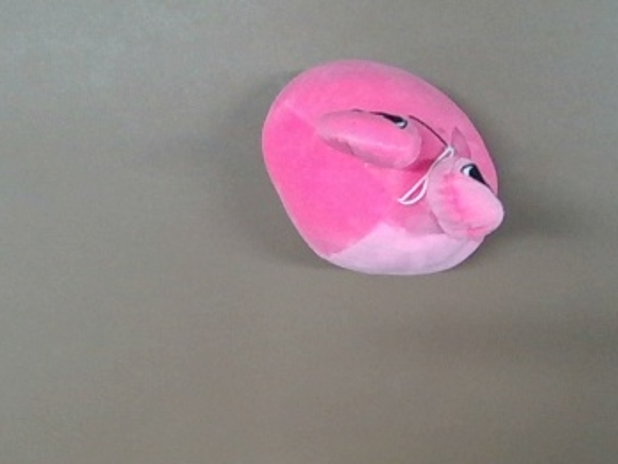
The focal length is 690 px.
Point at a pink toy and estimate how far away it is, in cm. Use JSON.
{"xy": [379, 169], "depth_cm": 42.6}
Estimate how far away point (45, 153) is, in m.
0.581
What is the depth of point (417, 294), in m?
0.589
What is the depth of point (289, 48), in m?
0.543
